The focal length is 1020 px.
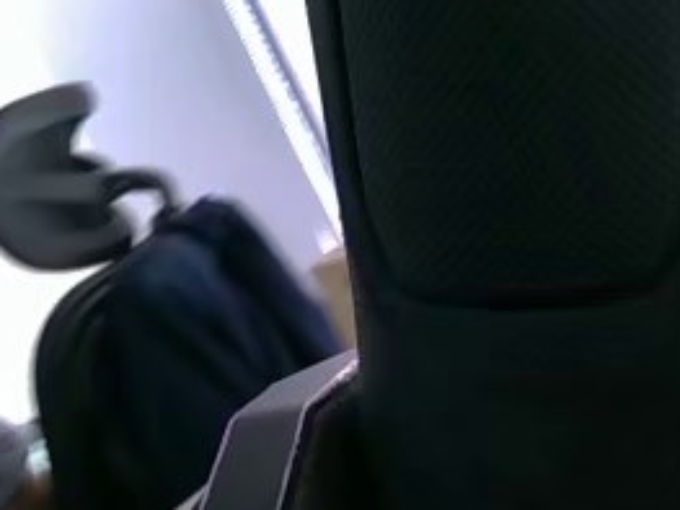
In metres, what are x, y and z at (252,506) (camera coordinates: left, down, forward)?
(0.006, 0.017, 0.071)

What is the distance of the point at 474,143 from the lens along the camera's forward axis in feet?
0.217

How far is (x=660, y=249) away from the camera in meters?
0.066

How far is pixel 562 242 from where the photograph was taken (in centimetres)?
6.6

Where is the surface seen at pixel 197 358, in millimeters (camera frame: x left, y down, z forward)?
(130, 100, 989)

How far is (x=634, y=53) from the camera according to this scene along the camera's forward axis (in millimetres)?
62

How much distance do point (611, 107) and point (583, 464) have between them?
0.086ft

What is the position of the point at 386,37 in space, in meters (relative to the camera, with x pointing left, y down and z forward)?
(-0.003, -0.014, 0.068)

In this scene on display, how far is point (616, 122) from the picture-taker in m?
0.063

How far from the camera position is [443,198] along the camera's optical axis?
6.8 centimetres

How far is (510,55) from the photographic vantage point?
0.064m

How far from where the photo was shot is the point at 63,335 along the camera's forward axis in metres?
0.979

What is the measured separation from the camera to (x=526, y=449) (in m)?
0.072
